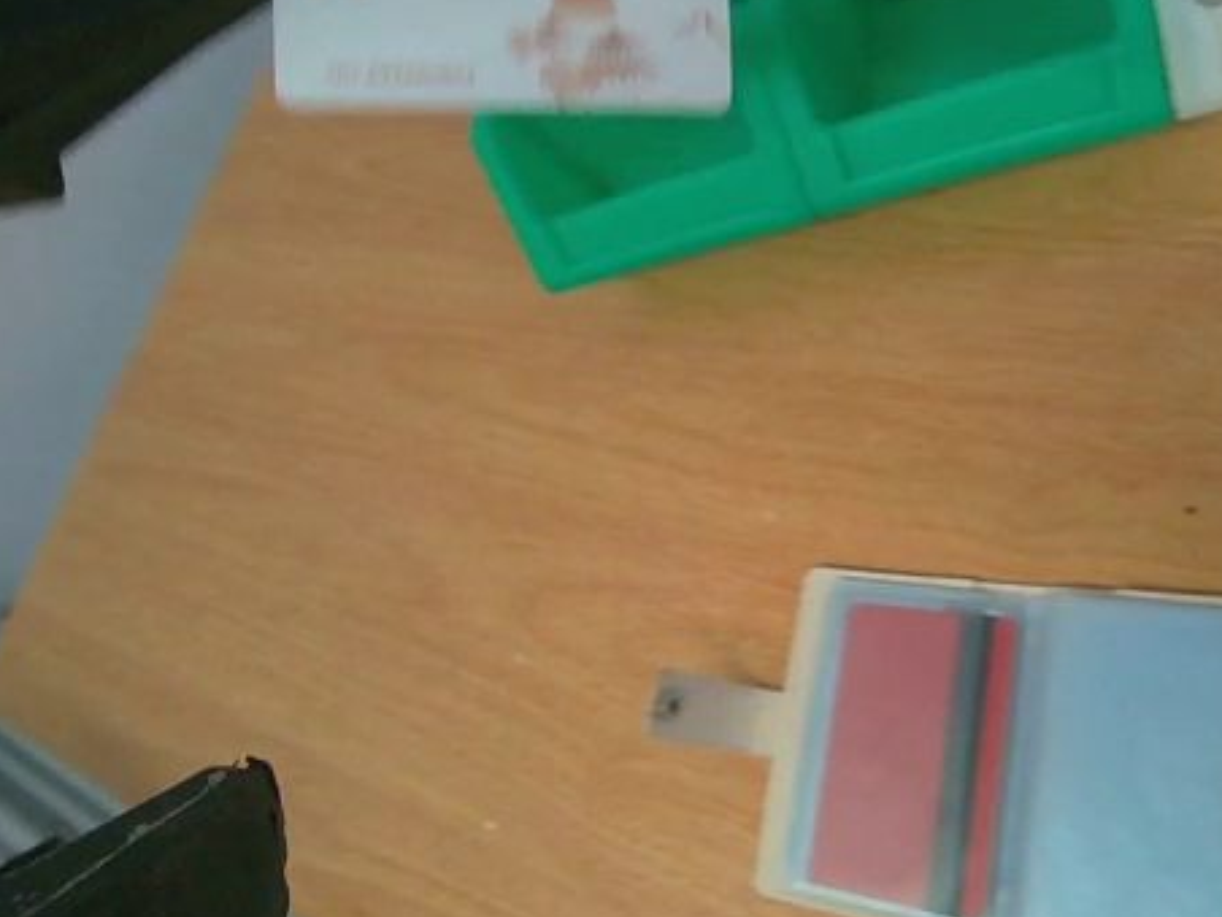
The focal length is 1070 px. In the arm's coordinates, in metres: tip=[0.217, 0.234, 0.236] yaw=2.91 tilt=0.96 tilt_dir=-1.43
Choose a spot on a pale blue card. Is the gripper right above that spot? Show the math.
Pale blue card: pixel (1136, 777)
Spot straight below the gripper: (1167, 887)
Offset right in the image ≈ -0.004 m
Offset up in the image ≈ 0.027 m
Image right, in the arm's axes = (cos(yaw), sin(yaw)) = (cos(2.91), sin(2.91)) = (-0.973, 0.230)
Image up, in the arm's axes = (-sin(yaw), cos(yaw)) = (-0.230, -0.973)
Move = offset right · image right + offset up · image up = -0.004 · (-0.973, 0.230) + 0.027 · (-0.230, -0.973) = (-0.002, -0.027) m
New position = tip + move = (0.217, 0.234) + (-0.002, -0.027) = (0.215, 0.207) m
Distance to move = √((-0.002)² + (-0.027)²) = 0.027 m
Lined up (within 0.02 m)? 0.027 ≥ 0.02, so no
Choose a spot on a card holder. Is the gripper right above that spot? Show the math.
Card holder: pixel (1066, 601)
Spot straight below the gripper: (1167, 887)
Offset right in the image ≈ -0.018 m
Offset up in the image ≈ 0.078 m
Image right, in the arm's axes = (cos(yaw), sin(yaw)) = (cos(2.91), sin(2.91)) = (-0.973, 0.230)
Image up, in the arm's axes = (-sin(yaw), cos(yaw)) = (-0.230, -0.973)
Move = offset right · image right + offset up · image up = -0.018 · (-0.973, 0.230) + 0.078 · (-0.230, -0.973) = (0.000, -0.080) m
New position = tip + move = (0.217, 0.234) + (0.000, -0.080) = (0.217, 0.154) m
Distance to move = √(0.000² + (-0.080)²) = 0.080 m
Lined up (within 0.02 m)? 0.080 ≥ 0.02, so no
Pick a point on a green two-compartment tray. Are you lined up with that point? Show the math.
Green two-compartment tray: pixel (825, 106)
Spot straight below the gripper: (1167, 887)
Offset right in the image ≈ -0.071 m
Offset up in the image ≈ 0.249 m
Image right, in the arm's axes = (cos(yaw), sin(yaw)) = (cos(2.91), sin(2.91)) = (-0.973, 0.230)
Image up, in the arm's axes = (-sin(yaw), cos(yaw)) = (-0.230, -0.973)
Move = offset right · image right + offset up · image up = -0.071 · (-0.973, 0.230) + 0.249 · (-0.230, -0.973) = (0.012, -0.259) m
New position = tip + move = (0.217, 0.234) + (0.012, -0.259) = (0.229, -0.025) m
Distance to move = √(0.012² + (-0.259)²) = 0.259 m
Lined up (within 0.02 m)? 0.259 ≥ 0.02, so no
